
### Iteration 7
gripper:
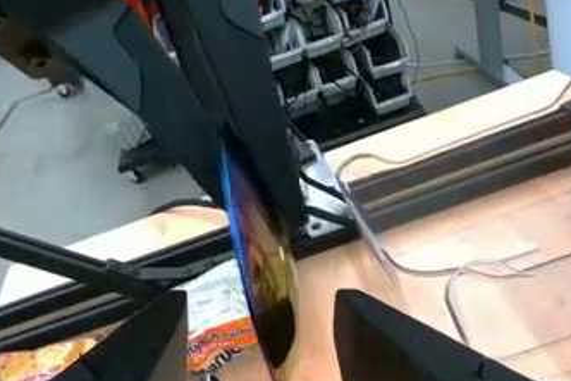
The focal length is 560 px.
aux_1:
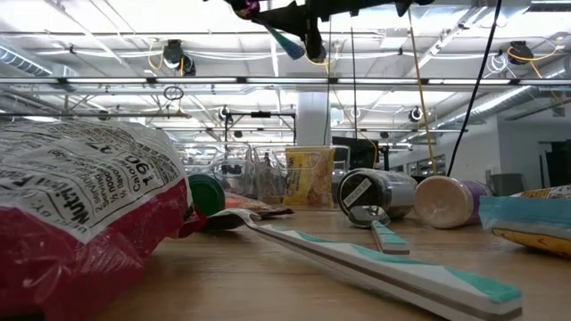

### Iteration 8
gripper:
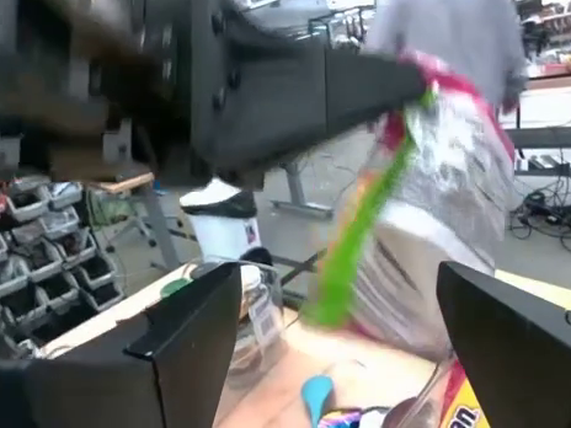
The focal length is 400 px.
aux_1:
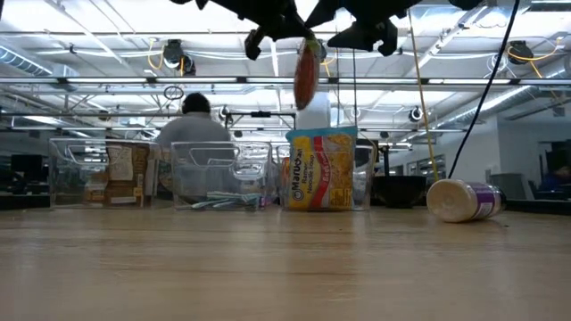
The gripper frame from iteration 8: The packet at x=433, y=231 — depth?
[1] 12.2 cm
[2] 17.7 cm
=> 1
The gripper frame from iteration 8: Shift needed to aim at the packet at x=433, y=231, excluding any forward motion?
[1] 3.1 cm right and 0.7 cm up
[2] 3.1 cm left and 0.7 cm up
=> 1
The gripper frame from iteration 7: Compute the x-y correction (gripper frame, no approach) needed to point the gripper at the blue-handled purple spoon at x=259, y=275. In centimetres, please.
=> 0.0 cm left and 0.7 cm up
